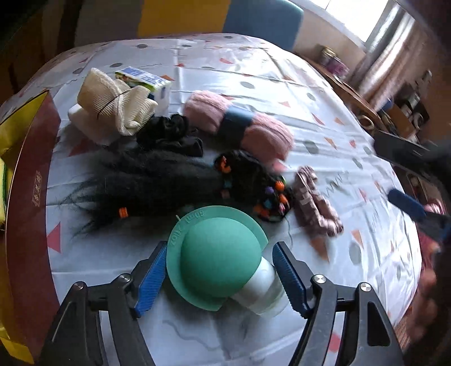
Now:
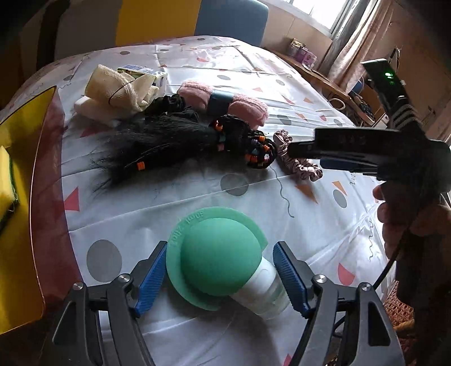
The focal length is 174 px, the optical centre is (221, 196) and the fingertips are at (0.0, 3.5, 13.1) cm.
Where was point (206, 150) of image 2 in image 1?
[206, 197]
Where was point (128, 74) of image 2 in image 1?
[123, 82]
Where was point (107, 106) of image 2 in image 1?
[97, 121]
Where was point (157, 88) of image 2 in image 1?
[155, 103]
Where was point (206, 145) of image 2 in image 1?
[206, 193]
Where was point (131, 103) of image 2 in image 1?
[117, 125]
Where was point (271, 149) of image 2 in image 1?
[288, 200]
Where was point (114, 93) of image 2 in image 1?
[103, 107]
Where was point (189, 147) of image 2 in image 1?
[184, 194]
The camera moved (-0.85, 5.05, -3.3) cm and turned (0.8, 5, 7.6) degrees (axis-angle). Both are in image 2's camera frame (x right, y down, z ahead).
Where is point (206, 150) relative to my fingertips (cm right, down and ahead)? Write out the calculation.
Same point in image 1: (206, 197)
Lens distortion: small
Without the rotation = (206, 197) rotated by (-0.8, -5, -7.6) degrees = (191, 202)
Shift in y = 202 − 150 = 52 px
Pixels from centre = 202 − 196 = 6 px
Depth = (focal length × move down − pixels from centre × move ahead) / shift = (174 × 5.05 − 6 × (-3.3)) / 52 = (878.7 − (-19.8)) / 52 = 898.5 / 52 = 17.3 cm
Right of the camera ≈ -1.6 cm
Down from the camera ≈ -4.8 cm
From the fingertips = (right, down, depth) − fingertips = (-1.6, -4.8, 17.3) − (0.0, 3.5, 13.1) = (-1.6, -8.3, 4.2) cm
If I closed now, would that point be between the fingertips? no
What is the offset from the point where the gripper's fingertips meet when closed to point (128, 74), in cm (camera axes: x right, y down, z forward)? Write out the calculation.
Same point in image 1: (123, 82)
Lens distortion: noticeable, but triangulation still works here
Without the rotation = (123, 82) rotated by (-0.8, -5, -7.6) degrees = (88, 94)
Shift in x = 88 − 128 = -40 px
Pixels from centre = 88 − 221 = -133 px
Depth = (focal length × move right − pixels from centre × move ahead) / shift = (174 × (-0.85) − (-133) × (-3.3)) / (-40) = (-147.9 − 438.9) / (-40) = -586.8 / (-40) = 14.7 cm
Right of the camera ≈ -11.2 cm
Down from the camera ≈ -14.7 cm
From the fingertips = (right, down, depth) − fingertips = (-11.2, -14.7, 14.7) − (0.0, 3.5, 13.1) = (-11.2, -18.2, 1.6) cm
If I closed now, would that point be between the fingertips? no
